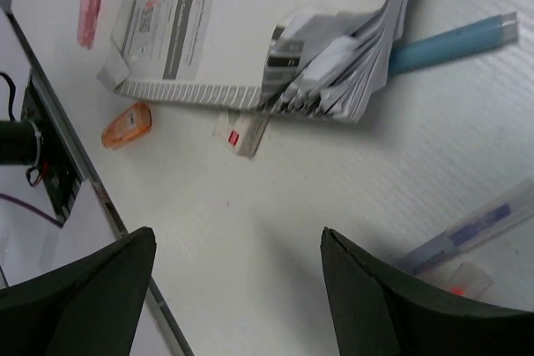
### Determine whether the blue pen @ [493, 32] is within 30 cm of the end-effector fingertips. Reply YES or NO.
YES.

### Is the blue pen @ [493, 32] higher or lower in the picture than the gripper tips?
Higher.

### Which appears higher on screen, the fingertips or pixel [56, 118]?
Pixel [56, 118].

